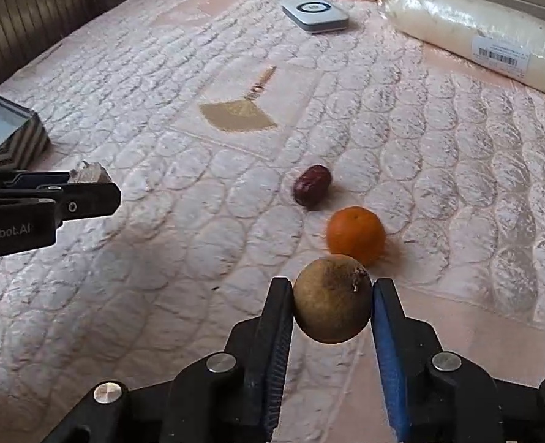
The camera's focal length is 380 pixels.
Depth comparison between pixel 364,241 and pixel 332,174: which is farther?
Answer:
Of the two, pixel 364,241 and pixel 332,174, the farther is pixel 332,174.
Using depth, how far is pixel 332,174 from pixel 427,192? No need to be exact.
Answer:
distance from pixel 332,174 to pixel 427,192 is roughly 64 millimeters
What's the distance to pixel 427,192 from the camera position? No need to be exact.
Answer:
The camera sees pixel 427,192 at a depth of 229 millimeters.
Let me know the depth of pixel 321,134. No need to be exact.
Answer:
Pixel 321,134 has a depth from the camera of 277 millimeters.
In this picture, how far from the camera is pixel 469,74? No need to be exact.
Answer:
The distance from the camera to pixel 469,74 comes out to 318 millimeters.
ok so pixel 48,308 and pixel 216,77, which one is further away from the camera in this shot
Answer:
As for pixel 48,308 and pixel 216,77, the farther away is pixel 216,77.
